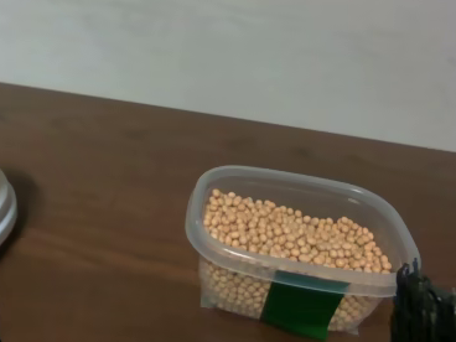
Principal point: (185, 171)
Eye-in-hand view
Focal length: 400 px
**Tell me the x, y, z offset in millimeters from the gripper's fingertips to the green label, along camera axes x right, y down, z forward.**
(76, 55, 170)

